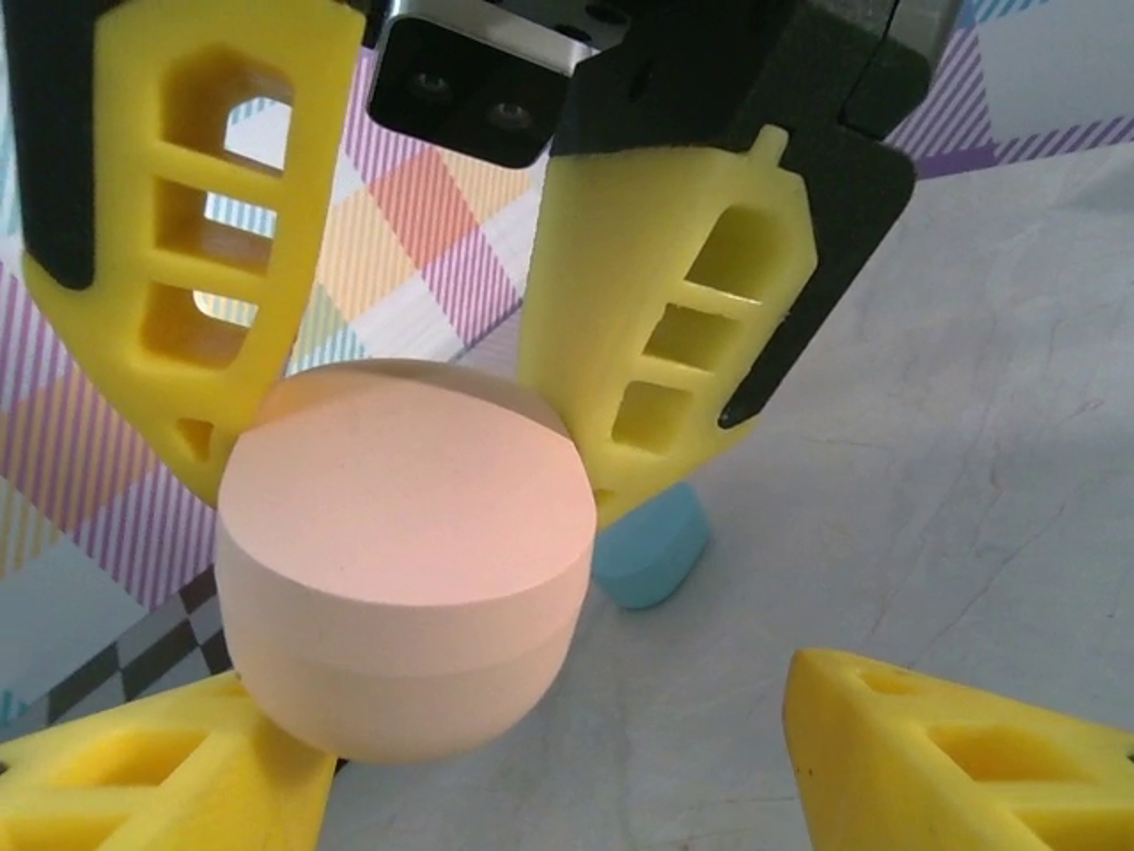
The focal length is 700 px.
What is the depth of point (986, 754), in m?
0.07
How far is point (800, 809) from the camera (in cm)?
19.9
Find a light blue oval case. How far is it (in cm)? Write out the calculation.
Position in the image: (647, 554)
Endpoints: (602, 589), (706, 514)
Span in the image = sqrt((706 - 602)^2 + (589 - 514)^2) = 128 px
Actual span ≈ 5.5 cm
Distance = focal length * actual span / span in the image = 700 * 5.5 / 128 = 30.1 cm
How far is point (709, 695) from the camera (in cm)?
24.2
